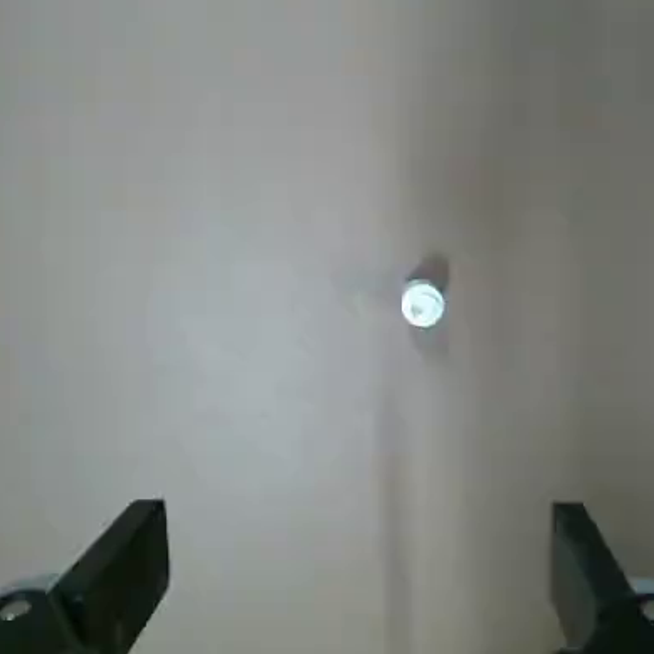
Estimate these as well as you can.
The gap between the jaw tips and the upright vitamin box near (424, 303) is about 35.6 cm.
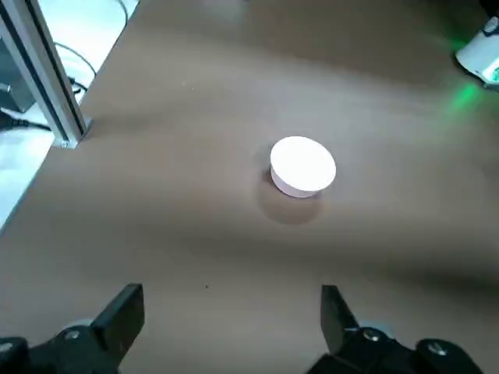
The gap between the jaw tips and the bowl near (302, 166) is about 40.6 cm.
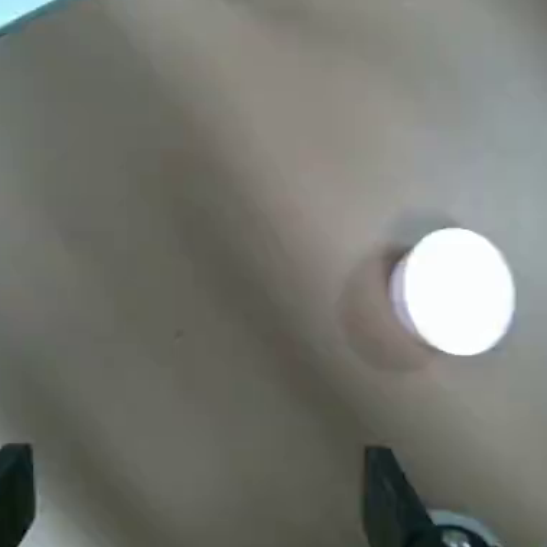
The gap between the jaw tips and the bowl near (452, 292) is about 42.8 cm.
